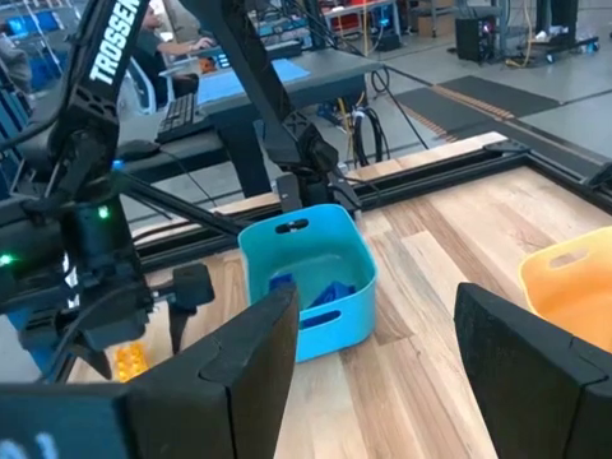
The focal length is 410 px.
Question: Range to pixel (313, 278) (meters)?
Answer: 0.566 m

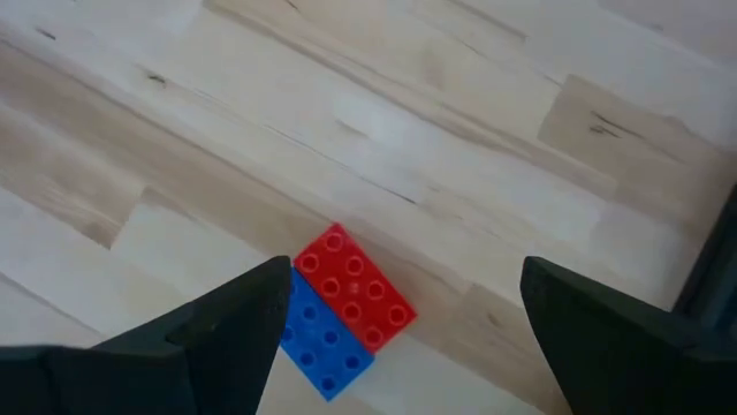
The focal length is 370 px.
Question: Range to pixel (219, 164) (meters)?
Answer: 0.217 m

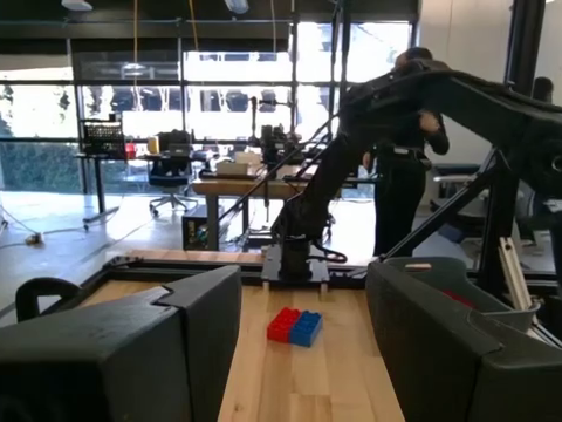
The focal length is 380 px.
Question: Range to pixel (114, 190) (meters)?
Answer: 4.492 m

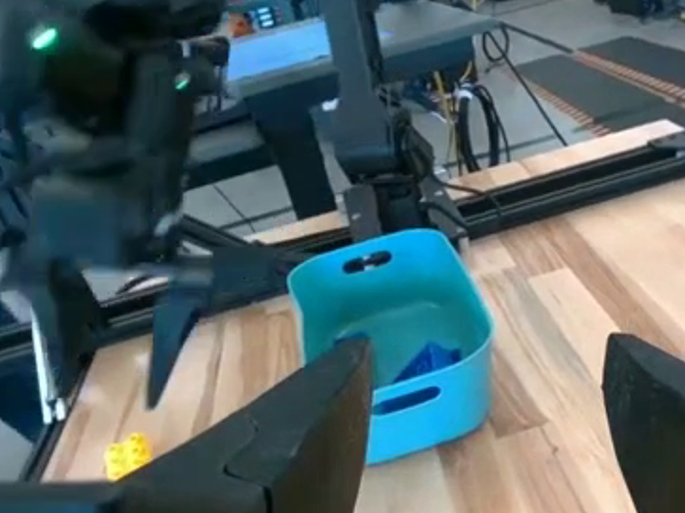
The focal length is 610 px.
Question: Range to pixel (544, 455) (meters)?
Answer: 0.406 m

